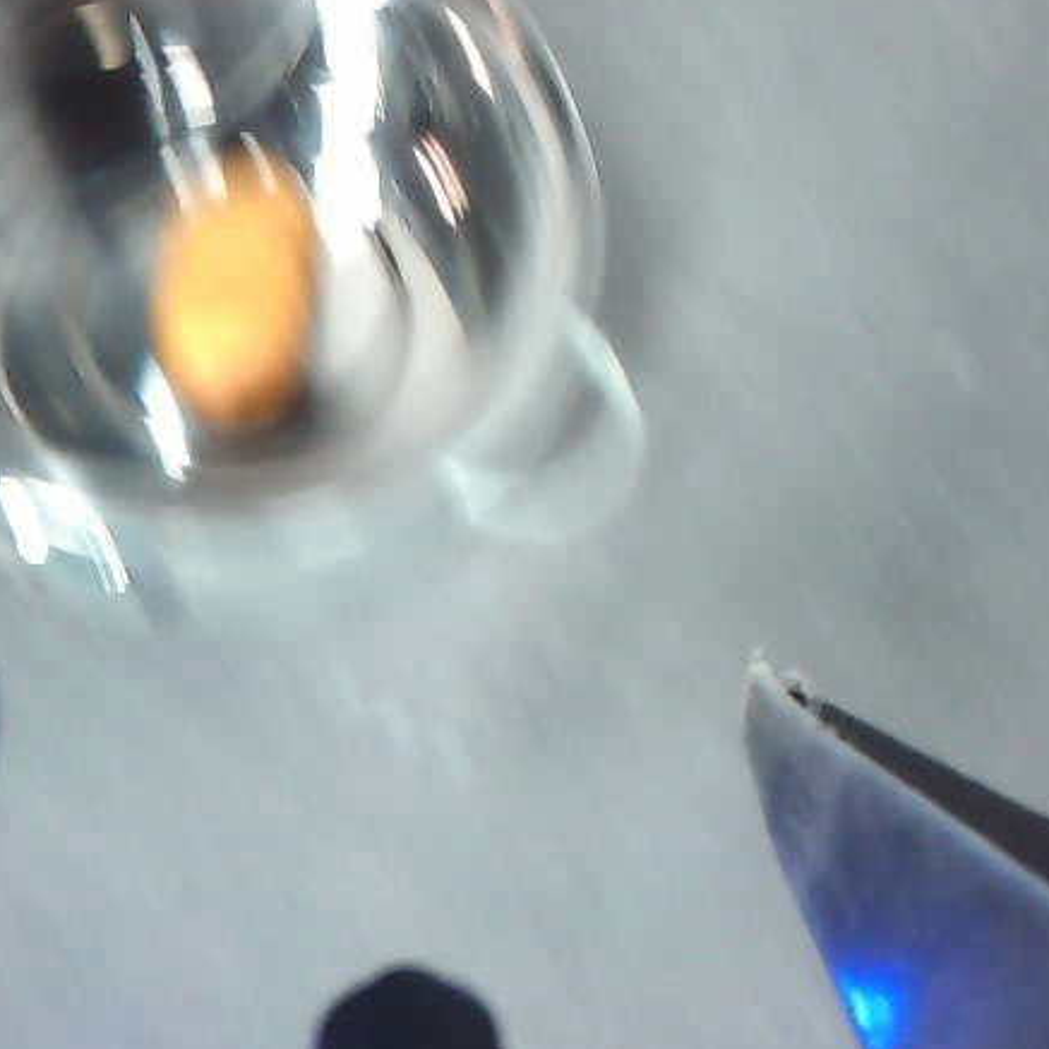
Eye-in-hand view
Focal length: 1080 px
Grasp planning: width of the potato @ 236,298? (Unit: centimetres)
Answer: About 6 centimetres
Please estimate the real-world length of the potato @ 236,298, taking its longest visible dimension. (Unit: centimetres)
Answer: About 11 centimetres
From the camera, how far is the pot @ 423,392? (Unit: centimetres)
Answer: About 43 centimetres
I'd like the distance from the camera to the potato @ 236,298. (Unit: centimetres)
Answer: About 38 centimetres
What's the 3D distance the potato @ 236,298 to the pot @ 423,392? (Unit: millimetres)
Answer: About 89 millimetres
